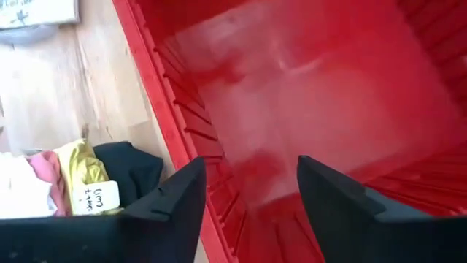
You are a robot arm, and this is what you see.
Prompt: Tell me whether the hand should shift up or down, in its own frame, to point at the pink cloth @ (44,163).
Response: down

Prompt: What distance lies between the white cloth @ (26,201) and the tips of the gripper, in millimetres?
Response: 287 millimetres

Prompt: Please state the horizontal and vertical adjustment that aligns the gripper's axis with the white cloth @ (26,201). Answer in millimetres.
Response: 238 millimetres to the left, 108 millimetres down

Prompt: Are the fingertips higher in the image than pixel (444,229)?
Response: yes

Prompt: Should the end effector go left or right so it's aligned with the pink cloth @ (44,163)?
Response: left

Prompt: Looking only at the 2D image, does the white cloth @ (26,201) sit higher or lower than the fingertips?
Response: lower

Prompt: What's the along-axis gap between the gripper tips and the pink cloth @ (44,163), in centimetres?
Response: 15.5 centimetres

